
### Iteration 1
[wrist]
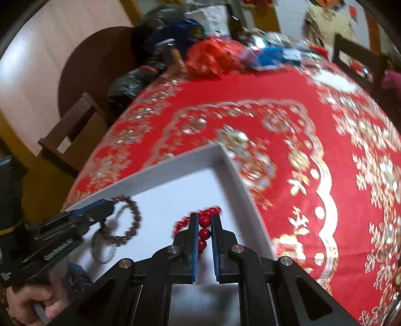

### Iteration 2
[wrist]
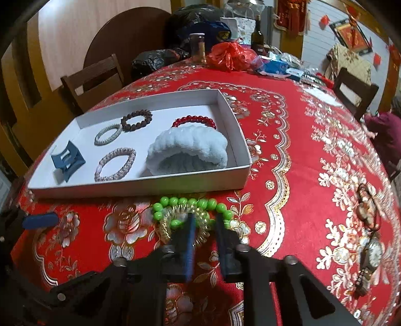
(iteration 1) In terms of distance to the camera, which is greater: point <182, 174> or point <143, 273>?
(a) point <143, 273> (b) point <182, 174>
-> (b) point <182, 174>
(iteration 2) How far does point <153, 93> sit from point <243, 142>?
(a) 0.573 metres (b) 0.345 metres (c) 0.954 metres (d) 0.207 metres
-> (b) 0.345 metres
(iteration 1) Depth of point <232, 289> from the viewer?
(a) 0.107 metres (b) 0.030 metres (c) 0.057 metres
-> (a) 0.107 metres
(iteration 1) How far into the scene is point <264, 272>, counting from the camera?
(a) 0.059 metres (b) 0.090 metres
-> (a) 0.059 metres
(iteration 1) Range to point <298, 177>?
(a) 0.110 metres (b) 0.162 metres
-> (b) 0.162 metres
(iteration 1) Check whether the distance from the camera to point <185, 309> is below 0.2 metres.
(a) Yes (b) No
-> (a) Yes
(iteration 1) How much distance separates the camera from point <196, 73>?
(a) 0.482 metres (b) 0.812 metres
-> (a) 0.482 metres
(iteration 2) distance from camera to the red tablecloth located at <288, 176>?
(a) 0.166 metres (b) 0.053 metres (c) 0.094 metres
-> (a) 0.166 metres
